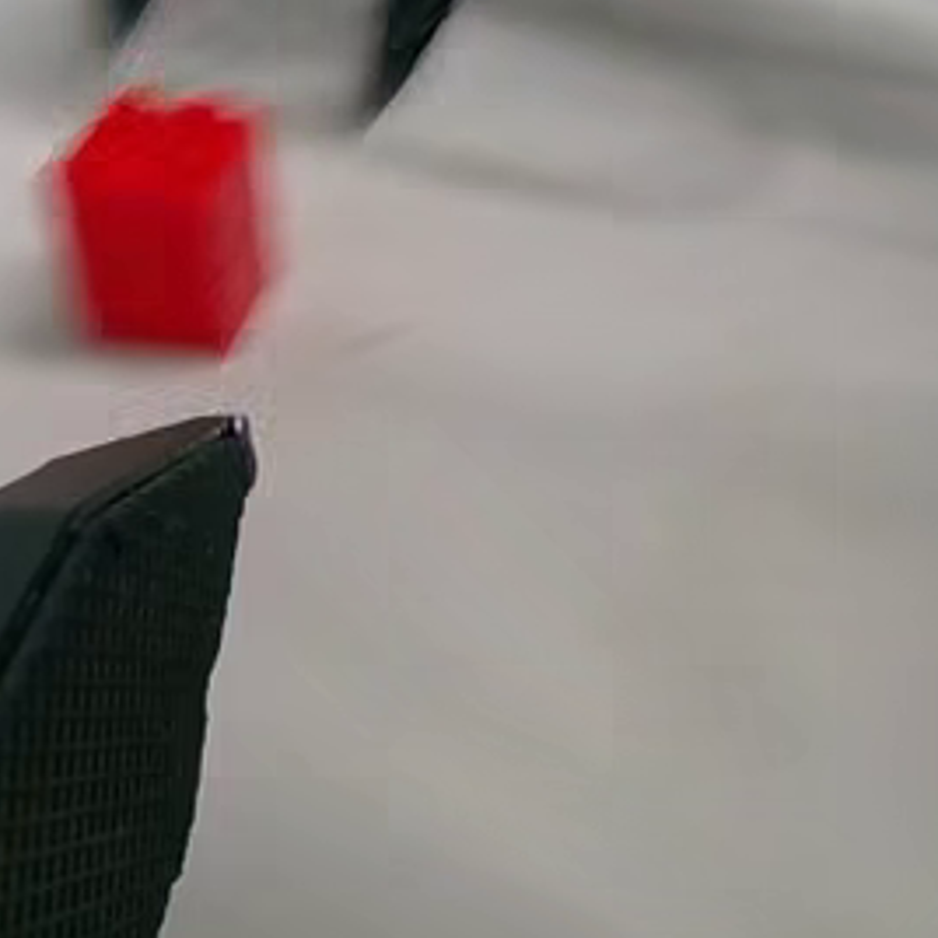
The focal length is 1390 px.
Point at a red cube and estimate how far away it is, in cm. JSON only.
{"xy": [166, 176], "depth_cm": 24.6}
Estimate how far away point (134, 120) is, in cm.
25.6
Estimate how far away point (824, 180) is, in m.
0.334
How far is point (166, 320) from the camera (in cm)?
25.8
